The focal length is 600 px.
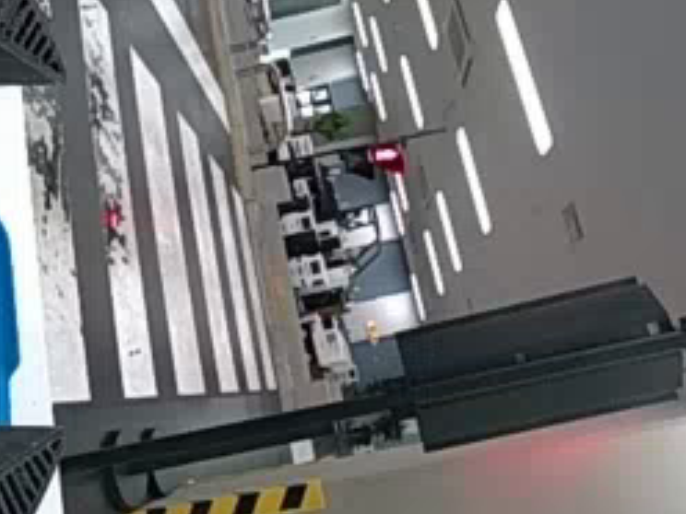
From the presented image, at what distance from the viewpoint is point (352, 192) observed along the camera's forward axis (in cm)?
827.0

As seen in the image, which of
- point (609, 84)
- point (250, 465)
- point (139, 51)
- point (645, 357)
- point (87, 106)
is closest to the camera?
point (645, 357)

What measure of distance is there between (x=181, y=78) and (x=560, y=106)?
301.0 cm

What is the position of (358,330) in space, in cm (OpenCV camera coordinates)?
(19.3, 104.4, 864.1)

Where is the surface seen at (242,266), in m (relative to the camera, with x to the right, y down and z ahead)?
(-1.032, 0.098, 6.023)

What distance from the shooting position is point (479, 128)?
6179mm

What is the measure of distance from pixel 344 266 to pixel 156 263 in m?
5.121

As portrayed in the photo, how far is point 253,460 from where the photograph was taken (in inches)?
182.27

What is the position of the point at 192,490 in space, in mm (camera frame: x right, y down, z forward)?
(-654, 1011, 2546)

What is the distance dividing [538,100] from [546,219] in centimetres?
98.8

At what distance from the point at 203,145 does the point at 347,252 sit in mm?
3474

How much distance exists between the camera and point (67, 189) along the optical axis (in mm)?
2424

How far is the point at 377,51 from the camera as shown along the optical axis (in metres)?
7.537

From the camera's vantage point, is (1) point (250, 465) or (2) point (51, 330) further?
(1) point (250, 465)

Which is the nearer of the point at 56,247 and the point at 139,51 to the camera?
the point at 56,247

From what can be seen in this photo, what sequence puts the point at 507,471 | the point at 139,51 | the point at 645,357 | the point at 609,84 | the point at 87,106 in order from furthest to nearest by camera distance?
the point at 139,51 > the point at 609,84 > the point at 87,106 > the point at 507,471 > the point at 645,357

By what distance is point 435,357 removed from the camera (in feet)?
5.591

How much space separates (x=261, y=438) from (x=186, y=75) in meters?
4.408

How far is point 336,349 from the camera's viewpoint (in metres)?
8.658

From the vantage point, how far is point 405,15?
746.0 centimetres

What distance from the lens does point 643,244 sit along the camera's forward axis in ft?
11.761

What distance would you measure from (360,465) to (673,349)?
4.492 ft

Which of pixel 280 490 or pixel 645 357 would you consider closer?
pixel 645 357
